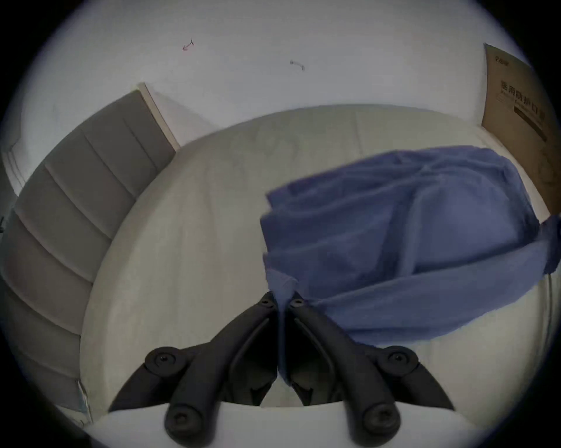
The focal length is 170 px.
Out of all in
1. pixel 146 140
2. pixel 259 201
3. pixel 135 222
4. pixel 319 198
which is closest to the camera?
pixel 319 198

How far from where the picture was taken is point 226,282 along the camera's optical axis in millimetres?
159

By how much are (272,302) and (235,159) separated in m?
0.300

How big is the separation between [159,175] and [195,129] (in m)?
0.288

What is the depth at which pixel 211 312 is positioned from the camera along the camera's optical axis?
0.465 ft

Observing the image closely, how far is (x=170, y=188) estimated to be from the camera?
1.115 feet

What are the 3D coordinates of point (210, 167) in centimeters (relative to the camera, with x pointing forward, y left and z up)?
(33.2, 15.5, 12.7)

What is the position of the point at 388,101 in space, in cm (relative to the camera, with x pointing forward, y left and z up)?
(39.5, -37.8, 43.2)

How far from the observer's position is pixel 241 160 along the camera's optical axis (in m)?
0.308

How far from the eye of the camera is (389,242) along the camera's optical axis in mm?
145

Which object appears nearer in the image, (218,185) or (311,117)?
(218,185)

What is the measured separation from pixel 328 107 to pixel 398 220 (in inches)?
17.12

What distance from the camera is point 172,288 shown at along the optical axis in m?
0.170

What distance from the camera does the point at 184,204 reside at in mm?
270

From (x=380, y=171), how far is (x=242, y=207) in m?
0.196

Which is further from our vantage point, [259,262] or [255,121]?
[255,121]

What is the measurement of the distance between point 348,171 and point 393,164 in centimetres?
7.8

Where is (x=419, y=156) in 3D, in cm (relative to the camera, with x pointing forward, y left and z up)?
(20.0, -23.4, 11.5)

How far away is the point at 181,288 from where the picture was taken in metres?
0.167

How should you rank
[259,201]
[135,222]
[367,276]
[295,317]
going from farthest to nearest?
1. [135,222]
2. [259,201]
3. [367,276]
4. [295,317]

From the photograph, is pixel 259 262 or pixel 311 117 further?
pixel 311 117

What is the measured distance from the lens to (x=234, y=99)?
48.8 centimetres

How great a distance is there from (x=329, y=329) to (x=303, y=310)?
19 millimetres
